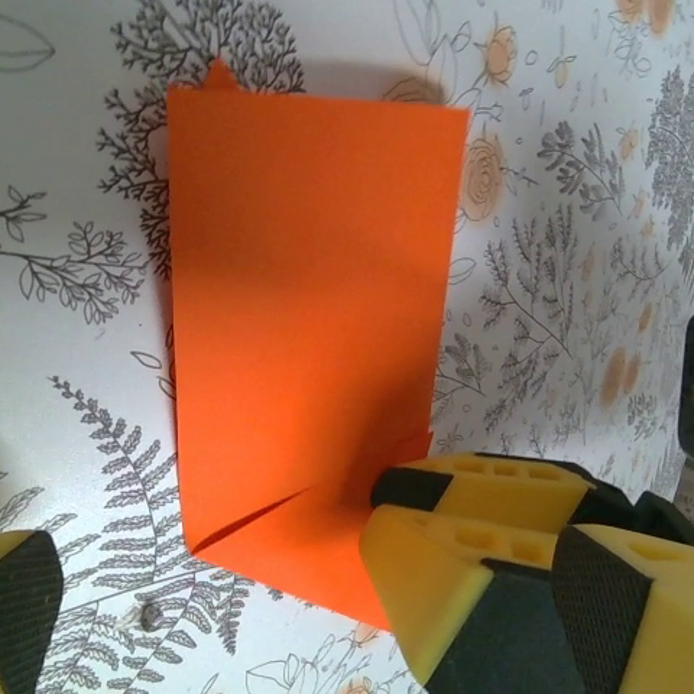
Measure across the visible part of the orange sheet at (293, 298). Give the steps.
True size ≈ 12.4 cm
Edge pixels: (260, 580), (318, 99)
Size in pixels = √((318 - 260)² + (580 - 99)²) = 484 px
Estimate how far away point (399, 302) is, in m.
0.163
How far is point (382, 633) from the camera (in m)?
0.213
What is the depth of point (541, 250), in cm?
23.5
